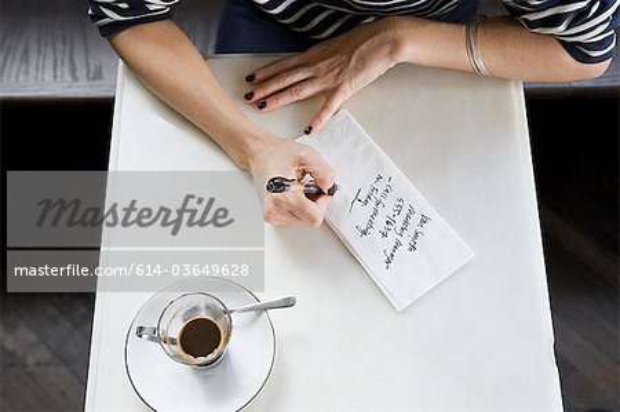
Question: Estimate, in the real 3D scene, the distance from the spot at pixel (226,328) to the spot at pixel (345,143).
(A) 1.3 feet
(B) 2.1 feet
(C) 0.8 feet
(D) 0.5 feet
Answer: (C) 0.8 feet

Question: Estimate, in the real 3D scene, the distance from the glass coffee cup at (192,330) to the handwritten note at (386,217).
(A) 1.5 feet
(B) 0.8 feet
Answer: (B) 0.8 feet

Question: Estimate, in the real 3D scene, the distance from the black pen at (296,186) to the metal spoon at (266,305).
(A) 0.4 feet
(B) 0.2 feet
Answer: (A) 0.4 feet

Question: Estimate, in the real 3D scene, the distance from the spot at pixel (500,61) to the gold bracelet at (474,48).
(A) 0.2 feet
(B) 0.3 feet
(C) 0.5 feet
(D) 0.1 feet
Answer: (D) 0.1 feet

Question: So how far away from us is the metal spoon in this picture?
(A) 2.1 feet
(B) 1.0 feet
(C) 0.5 feet
(D) 4.2 feet
Answer: (D) 4.2 feet

